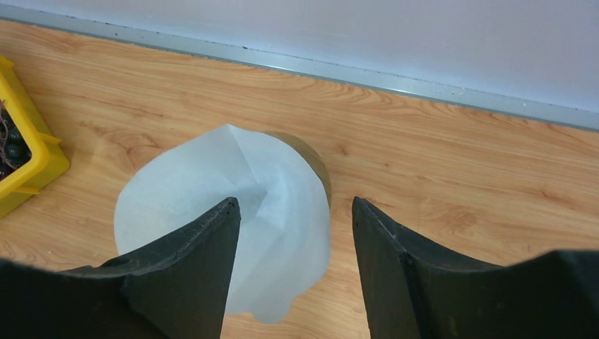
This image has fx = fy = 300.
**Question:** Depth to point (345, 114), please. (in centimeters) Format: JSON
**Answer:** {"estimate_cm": 39.5}

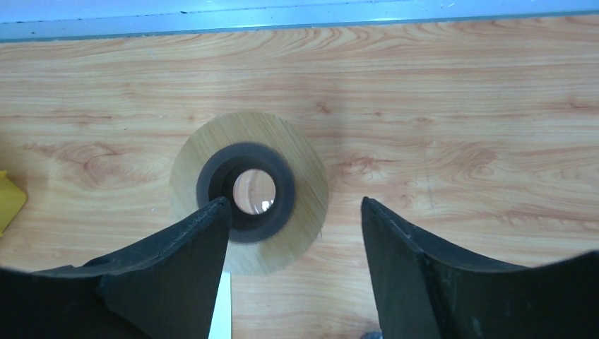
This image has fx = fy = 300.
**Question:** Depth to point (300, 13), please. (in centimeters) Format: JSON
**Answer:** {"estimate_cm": 33.6}

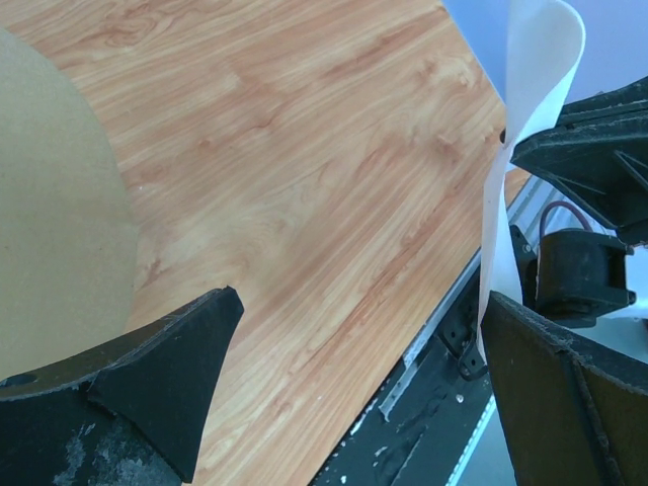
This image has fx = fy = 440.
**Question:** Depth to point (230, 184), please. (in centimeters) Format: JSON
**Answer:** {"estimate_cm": 36.6}

